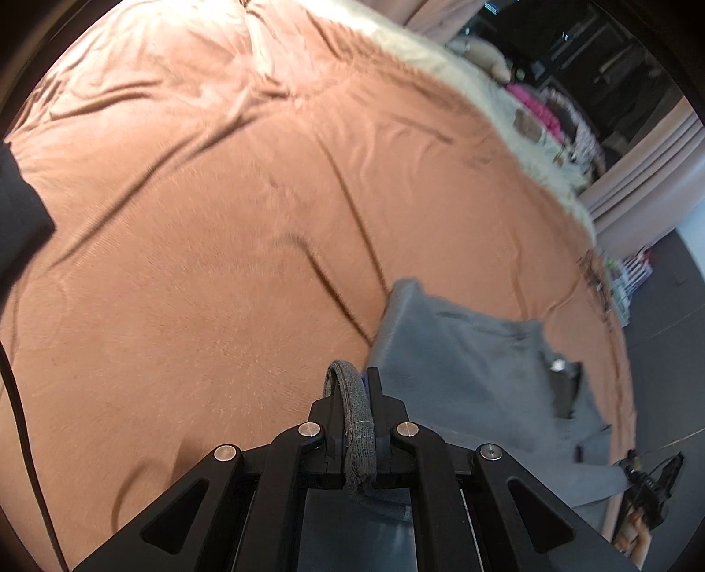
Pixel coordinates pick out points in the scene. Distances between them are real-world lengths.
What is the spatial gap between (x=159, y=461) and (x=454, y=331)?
21.5cm

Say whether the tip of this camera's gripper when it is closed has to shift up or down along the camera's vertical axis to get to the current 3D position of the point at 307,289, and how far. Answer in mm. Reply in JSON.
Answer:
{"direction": "up", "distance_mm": 44}

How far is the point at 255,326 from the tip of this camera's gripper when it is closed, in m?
0.061

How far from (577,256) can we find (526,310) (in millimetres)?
512

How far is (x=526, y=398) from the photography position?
215mm

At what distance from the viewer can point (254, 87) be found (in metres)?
0.261

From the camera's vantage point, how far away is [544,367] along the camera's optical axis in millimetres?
250

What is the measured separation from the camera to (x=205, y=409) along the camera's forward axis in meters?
0.114

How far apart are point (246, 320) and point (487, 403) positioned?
188 mm

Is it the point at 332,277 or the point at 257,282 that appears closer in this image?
the point at 257,282

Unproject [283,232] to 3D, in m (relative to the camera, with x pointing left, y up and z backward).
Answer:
(0.050, 0.051, -0.185)

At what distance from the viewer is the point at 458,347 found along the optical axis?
0.197 meters

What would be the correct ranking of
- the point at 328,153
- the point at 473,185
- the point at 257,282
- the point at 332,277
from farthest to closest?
the point at 473,185
the point at 328,153
the point at 332,277
the point at 257,282

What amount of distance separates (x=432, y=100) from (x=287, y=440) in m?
0.704

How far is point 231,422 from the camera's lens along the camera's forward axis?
11.7 centimetres

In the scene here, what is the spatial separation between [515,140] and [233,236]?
0.887 metres

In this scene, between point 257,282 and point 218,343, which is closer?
point 218,343

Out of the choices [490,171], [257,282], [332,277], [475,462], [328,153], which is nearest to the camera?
[475,462]

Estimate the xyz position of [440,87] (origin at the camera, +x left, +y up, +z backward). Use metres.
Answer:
(-0.214, 0.529, -0.482)

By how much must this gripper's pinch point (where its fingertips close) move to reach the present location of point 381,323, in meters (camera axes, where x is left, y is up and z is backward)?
(-0.019, 0.021, -0.049)

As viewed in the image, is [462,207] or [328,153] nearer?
[328,153]

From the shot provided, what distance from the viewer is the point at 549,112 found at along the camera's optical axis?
0.884 meters

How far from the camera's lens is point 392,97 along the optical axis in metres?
0.449

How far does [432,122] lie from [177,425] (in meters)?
0.625

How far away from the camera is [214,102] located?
22.2 cm

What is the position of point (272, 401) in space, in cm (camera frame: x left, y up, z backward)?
(4.3, -5.2, -13.2)

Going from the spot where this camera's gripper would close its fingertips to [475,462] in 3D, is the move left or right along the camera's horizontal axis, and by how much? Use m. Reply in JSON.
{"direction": "right", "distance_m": 0.035}
